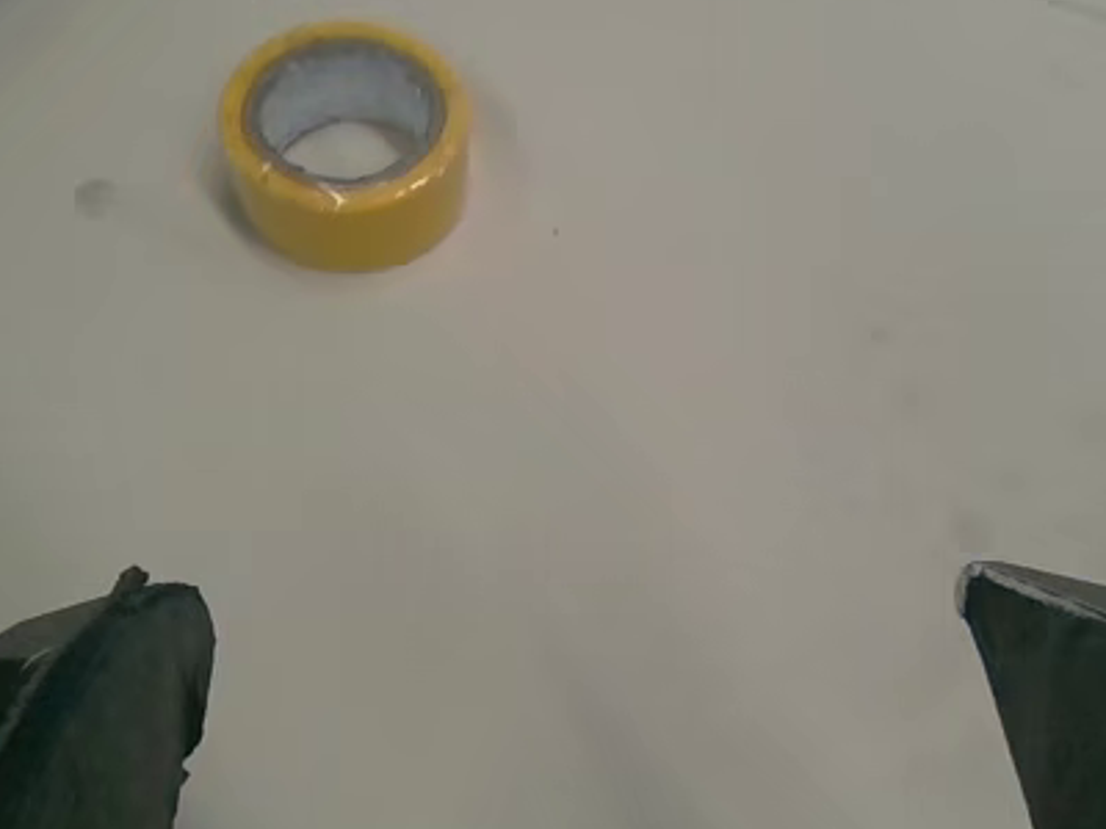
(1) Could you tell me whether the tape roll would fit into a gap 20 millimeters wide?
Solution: no
